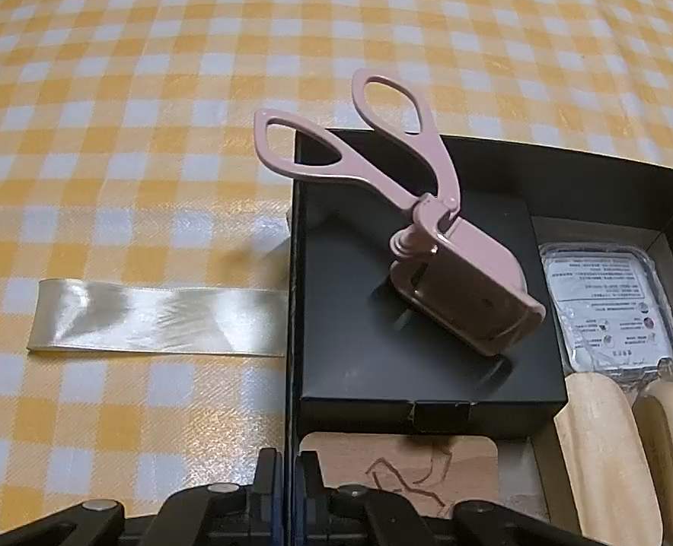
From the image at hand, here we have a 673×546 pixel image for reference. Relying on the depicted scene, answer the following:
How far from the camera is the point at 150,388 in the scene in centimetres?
22.4

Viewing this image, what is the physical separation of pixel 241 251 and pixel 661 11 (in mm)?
437

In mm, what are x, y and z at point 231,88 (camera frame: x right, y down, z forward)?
(-59, -108, 313)

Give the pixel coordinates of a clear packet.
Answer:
(611, 309)

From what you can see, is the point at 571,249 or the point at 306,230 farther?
the point at 571,249

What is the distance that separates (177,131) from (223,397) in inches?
5.95

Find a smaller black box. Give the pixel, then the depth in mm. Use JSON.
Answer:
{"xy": [410, 317], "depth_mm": 204}

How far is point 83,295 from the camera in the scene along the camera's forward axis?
9.28 inches

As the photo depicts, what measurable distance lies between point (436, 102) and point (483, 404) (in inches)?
7.73

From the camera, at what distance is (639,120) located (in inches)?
13.23

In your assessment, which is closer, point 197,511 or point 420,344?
point 197,511

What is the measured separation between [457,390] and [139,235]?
16.4 centimetres

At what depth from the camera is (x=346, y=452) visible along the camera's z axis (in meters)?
0.195

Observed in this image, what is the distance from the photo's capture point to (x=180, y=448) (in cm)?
21.3

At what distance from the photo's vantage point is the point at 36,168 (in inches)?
10.78

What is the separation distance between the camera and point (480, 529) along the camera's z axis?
0.085 m

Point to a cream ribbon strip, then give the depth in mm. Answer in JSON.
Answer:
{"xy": [154, 320], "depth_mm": 238}

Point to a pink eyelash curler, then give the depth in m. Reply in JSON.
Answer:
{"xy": [444, 248], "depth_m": 0.170}

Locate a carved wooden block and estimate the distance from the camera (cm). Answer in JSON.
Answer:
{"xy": [406, 468], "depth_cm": 19.5}

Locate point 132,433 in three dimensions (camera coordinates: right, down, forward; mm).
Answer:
(-82, 65, 213)

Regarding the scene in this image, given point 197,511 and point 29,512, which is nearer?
point 197,511

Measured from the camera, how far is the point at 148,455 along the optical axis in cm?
21.0
